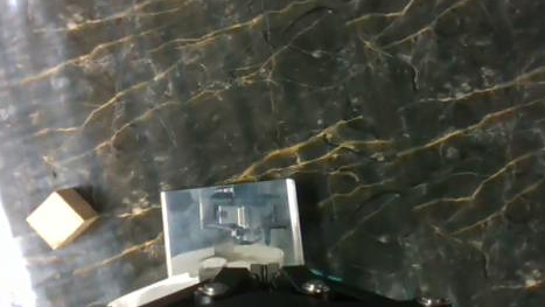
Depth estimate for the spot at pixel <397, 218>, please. 15.8 in
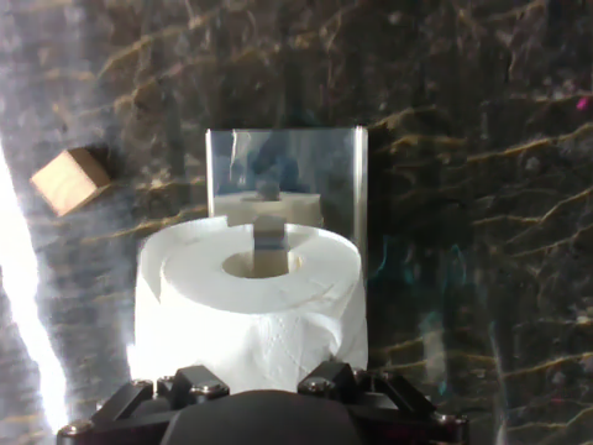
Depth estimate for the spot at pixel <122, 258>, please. 14.7 in
